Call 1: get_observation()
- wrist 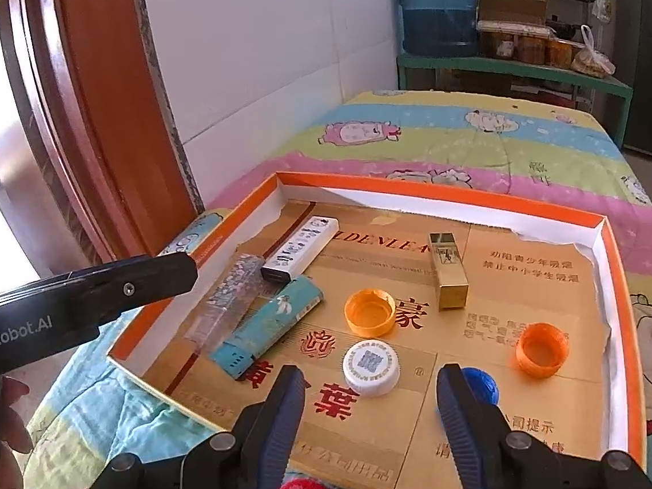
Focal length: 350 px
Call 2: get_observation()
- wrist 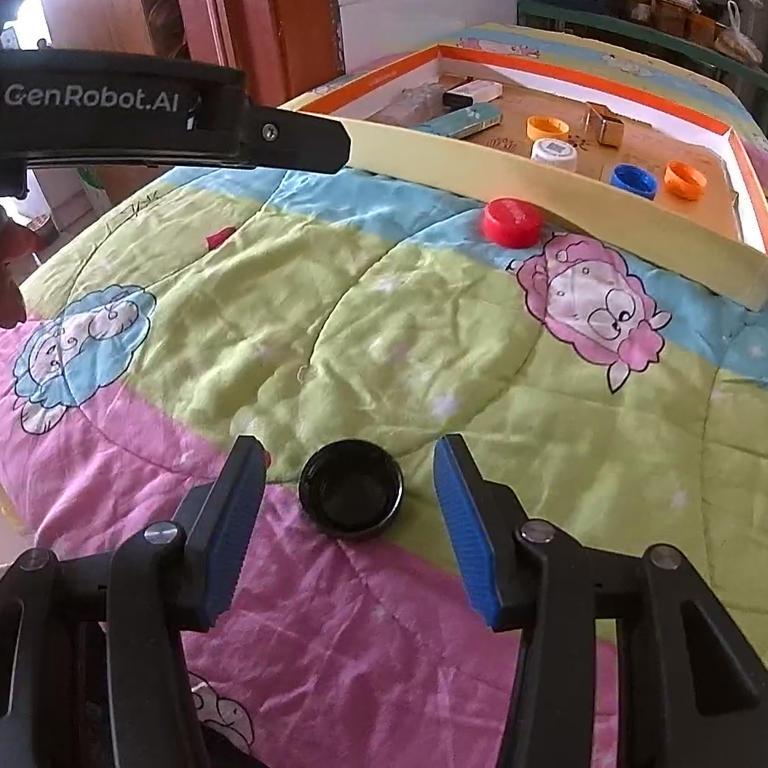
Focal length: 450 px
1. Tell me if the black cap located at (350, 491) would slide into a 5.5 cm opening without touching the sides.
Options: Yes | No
Yes
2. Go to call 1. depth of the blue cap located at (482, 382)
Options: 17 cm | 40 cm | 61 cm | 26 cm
17 cm
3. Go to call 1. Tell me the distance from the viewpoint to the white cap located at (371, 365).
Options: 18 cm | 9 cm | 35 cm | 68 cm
18 cm
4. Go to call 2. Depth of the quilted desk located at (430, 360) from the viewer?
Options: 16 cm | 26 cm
16 cm
